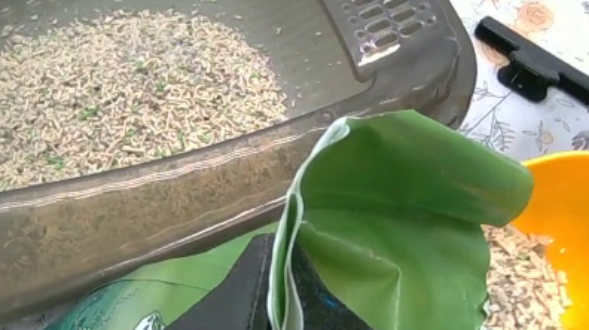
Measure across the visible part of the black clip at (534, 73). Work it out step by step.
Actual span ≈ 3.5 cm
Endpoints: (522, 94), (547, 52)
Apparent span = sqrt((547 - 522)^2 + (94 - 52)^2) = 49 px
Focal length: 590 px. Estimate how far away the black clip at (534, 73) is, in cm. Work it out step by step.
Depth = focal length * actual span / apparent span = 590 * 3.5 / 49 = 42.1 cm
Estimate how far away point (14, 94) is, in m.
0.367
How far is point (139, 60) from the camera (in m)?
0.359
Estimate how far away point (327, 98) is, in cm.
38.3
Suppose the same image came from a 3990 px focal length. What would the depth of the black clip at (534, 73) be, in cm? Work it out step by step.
Depth = focal length * actual span / apparent span = 3990 * 3.5 / 49 = 285.0 cm
